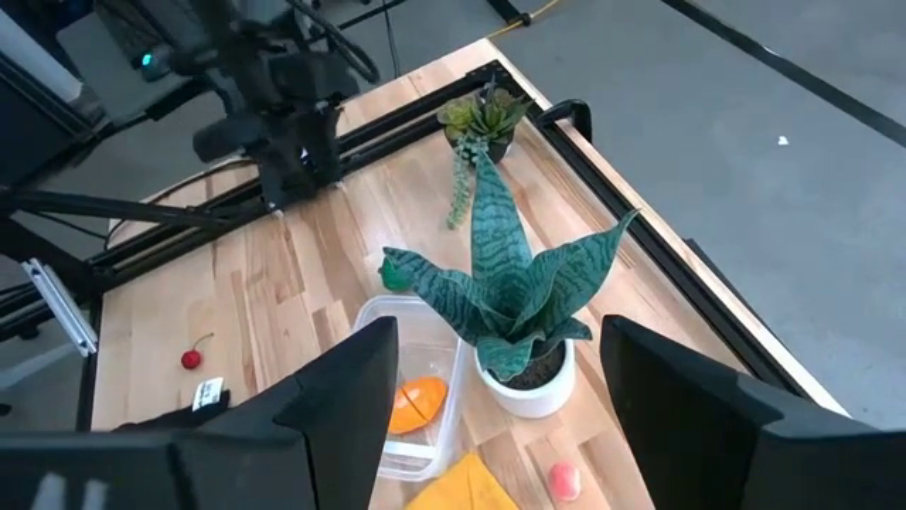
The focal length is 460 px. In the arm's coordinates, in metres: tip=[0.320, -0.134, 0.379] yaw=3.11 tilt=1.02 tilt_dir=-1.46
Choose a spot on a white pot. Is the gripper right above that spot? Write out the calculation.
White pot: pixel (535, 403)
Spot straight below the gripper: below the image
Offset right in the image ≈ -0.018 m
Offset up in the image ≈ 0.098 m
Image right, in the arm's axes = (cos(yaw), sin(yaw)) = (cos(3.11), sin(3.11)) = (-1.000, 0.032)
Image up, in the arm's axes = (-sin(yaw), cos(yaw)) = (-0.032, -1.000)
Move = offset right × image right + offset up × image up = -0.018 × (-1.000, 0.032) + 0.098 × (-0.032, -1.000) = (0.015, -0.099) m
Goal = tip + move = (0.320, -0.134) + (0.015, -0.099) = (0.335, -0.233) m
Length of the move = √(0.015² + (-0.099)²) = 0.100 m
Lined up (within 0.02 m)? 0.100 ≥ 0.02, so no
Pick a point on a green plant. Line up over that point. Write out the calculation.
Green plant: pixel (511, 292)
Spot straight below the gripper: below the image
Offset right in the image ≈ -0.023 m
Offset up in the image ≈ 0.163 m
Image right, in the arm's axes = (cos(yaw), sin(yaw)) = (cos(3.11), sin(3.11)) = (-1.000, 0.032)
Image up, in the arm's axes = (-sin(yaw), cos(yaw)) = (-0.032, -1.000)
Move = offset right × image right + offset up × image up = -0.023 × (-1.000, 0.032) + 0.163 × (-0.032, -1.000) = (0.018, -0.164) m
Goal = tip + move = (0.320, -0.134) + (0.018, -0.164) = (0.338, -0.298) m
Length of the move = √(0.018² + (-0.164)²) = 0.165 m
Lined up before moving (within 0.02 m)? 0.165 ≥ 0.02, so no
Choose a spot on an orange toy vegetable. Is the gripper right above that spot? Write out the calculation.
Orange toy vegetable: pixel (419, 394)
Spot straight below the gripper: below the image
Offset right in the image ≈ -0.140 m
Offset up in the image ≈ 0.123 m
Image right, in the arm's axes = (cos(yaw), sin(yaw)) = (cos(3.11), sin(3.11)) = (-1.000, 0.032)
Image up, in the arm's axes = (-sin(yaw), cos(yaw)) = (-0.032, -1.000)
Move = offset right × image right + offset up × image up = -0.140 × (-1.000, 0.032) + 0.123 × (-0.032, -1.000) = (0.136, -0.127) m
Goal = tip + move = (0.320, -0.134) + (0.136, -0.127) = (0.456, -0.261) m
Length of the move = √(0.136² + (-0.127)²) = 0.186 m
Lined up (within 0.02 m)? 0.186 ≥ 0.02, so no
